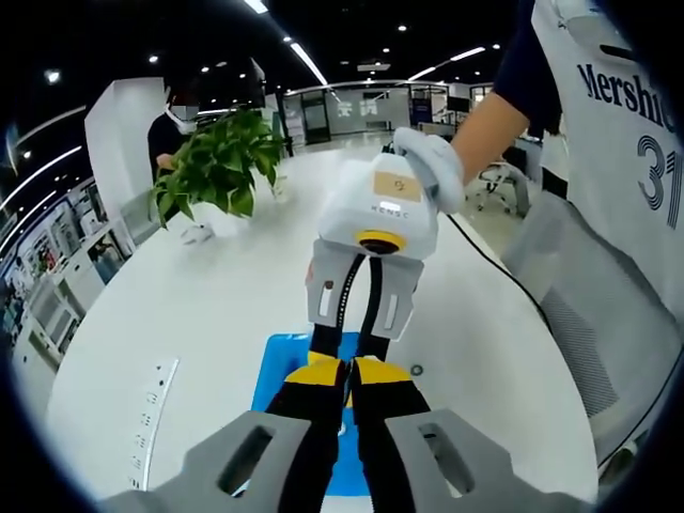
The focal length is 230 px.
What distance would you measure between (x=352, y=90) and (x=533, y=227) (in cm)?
645.4

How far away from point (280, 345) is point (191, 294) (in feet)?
0.96

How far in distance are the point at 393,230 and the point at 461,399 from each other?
216 mm

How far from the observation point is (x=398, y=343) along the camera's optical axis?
10.62 inches

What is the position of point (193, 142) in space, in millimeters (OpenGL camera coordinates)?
(-396, 302, -436)

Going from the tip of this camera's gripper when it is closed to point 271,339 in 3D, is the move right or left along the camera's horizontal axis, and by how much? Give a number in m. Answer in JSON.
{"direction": "left", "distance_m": 0.086}

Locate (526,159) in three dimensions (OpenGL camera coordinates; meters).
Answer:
(3.150, 1.714, -2.704)

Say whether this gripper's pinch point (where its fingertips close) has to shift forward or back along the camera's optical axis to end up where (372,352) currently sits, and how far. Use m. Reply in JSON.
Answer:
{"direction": "forward", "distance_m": 0.045}

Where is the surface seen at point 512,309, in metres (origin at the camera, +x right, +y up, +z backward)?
(0.257, -0.079, -0.272)

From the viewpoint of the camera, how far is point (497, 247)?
1.61m

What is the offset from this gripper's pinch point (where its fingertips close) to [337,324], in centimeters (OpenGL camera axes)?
(-1.0, 0.9, -4.9)

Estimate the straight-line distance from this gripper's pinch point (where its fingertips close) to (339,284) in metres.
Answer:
0.07

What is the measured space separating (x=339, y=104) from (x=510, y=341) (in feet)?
21.60

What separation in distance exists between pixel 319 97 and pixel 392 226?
21.912ft

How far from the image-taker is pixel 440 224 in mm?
499

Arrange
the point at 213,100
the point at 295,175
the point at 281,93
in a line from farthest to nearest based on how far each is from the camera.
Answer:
the point at 281,93 → the point at 213,100 → the point at 295,175

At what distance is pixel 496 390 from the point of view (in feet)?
0.61

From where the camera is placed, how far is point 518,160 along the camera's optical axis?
2.85m

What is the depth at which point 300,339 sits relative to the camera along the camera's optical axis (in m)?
0.24

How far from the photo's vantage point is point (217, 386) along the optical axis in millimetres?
231

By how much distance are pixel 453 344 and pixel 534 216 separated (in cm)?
27.7

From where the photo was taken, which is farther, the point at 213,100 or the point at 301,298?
the point at 213,100

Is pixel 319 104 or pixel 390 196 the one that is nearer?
pixel 390 196

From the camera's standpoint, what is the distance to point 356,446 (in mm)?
168

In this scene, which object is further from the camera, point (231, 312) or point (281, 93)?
point (281, 93)

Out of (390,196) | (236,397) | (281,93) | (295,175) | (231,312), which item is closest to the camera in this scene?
(390,196)

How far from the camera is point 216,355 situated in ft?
0.90
